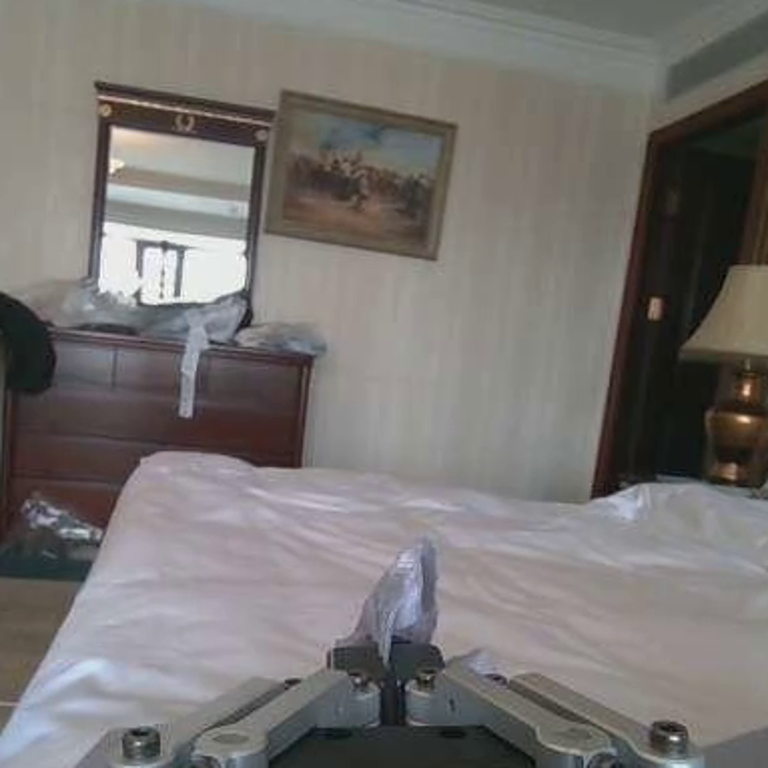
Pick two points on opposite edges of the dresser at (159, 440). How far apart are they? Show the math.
Actual size ≈ 115.3 cm
Edge pixels: (5, 432), (301, 449)
Size in the image = √((301 − 5)² + (449 − 432)²) = 296 px
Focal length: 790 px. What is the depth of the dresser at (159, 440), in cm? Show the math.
Distance from the camera = focal length × actual size / size in the image = 790 × 115.3 / 296 = 307.7 cm
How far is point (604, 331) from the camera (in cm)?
392.3
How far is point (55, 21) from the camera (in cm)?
325.5
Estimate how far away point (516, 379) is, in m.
3.88
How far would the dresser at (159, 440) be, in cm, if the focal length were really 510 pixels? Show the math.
Distance from the camera = focal length × actual size / size in the image = 510 × 115.3 / 296 = 198.7 cm
